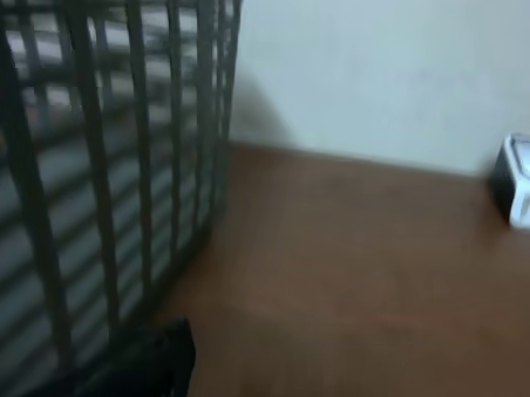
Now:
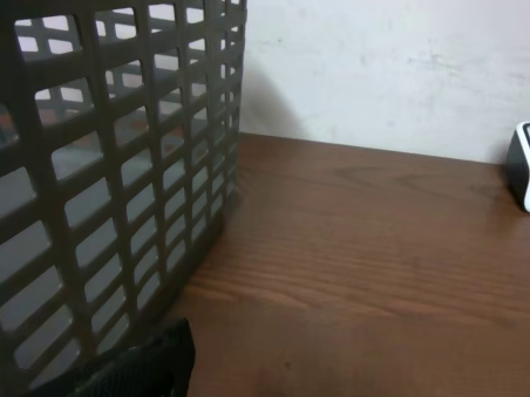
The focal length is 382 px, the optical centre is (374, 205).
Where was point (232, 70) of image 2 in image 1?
[224, 81]
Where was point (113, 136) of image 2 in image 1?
[101, 140]
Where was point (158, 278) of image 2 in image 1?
[142, 286]
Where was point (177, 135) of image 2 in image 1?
[166, 141]
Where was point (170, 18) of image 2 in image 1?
[164, 24]
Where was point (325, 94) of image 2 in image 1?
[315, 104]
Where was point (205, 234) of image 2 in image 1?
[191, 243]
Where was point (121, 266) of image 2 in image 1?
[104, 274]
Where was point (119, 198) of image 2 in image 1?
[104, 205]
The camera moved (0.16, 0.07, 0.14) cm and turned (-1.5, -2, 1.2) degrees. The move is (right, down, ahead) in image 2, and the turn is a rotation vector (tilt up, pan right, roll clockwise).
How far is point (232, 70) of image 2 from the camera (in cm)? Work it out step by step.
In image 1: (224, 81)
Lens distortion: small
Without the rotation = (224, 81) rotated by (1.5, 2, -1.2) degrees = (235, 75)
Parallax in y = 75 - 70 = 5 px, too small to triangulate
Estimated depth ≈ 30.6 cm
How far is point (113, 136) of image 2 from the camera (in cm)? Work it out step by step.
In image 1: (101, 140)
Lens distortion: small
Without the rotation = (101, 140) rotated by (1.5, 2, -1.2) degrees = (118, 137)
Parallax in x = 118 - 113 = 5 px, too small to triangulate
Estimated depth ≈ 17.5 cm
